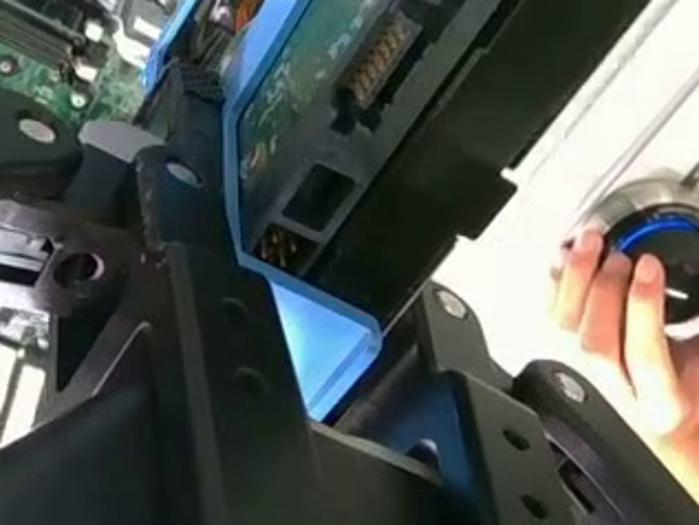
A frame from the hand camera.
[INFO] closer one (the spot at pixel (89, 486), the spot at pixel (481, 71)): The spot at pixel (89, 486)
[INFO] distance camera to the spot at pixel (658, 173): 50.3 cm
[INFO] range to the spot at pixel (100, 504): 6.8 cm
[INFO] sensor-to-spot at pixel (261, 212) distance: 12.0 cm
[INFO] the spot at pixel (307, 506) compared to the spot at pixel (188, 159), nearer: The spot at pixel (307, 506)
